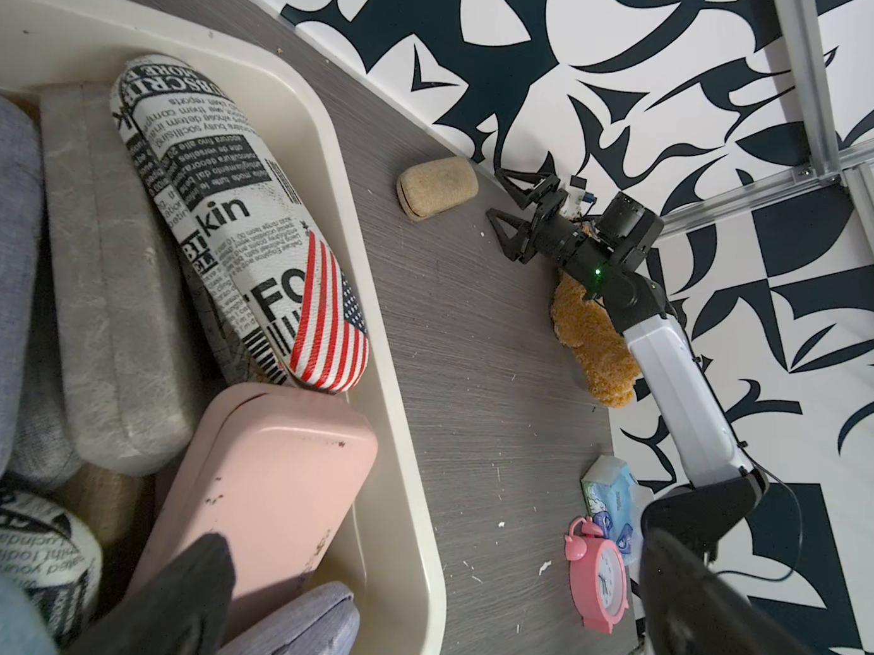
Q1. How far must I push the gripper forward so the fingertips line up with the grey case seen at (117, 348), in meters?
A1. 0.073

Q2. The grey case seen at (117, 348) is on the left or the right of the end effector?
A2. left

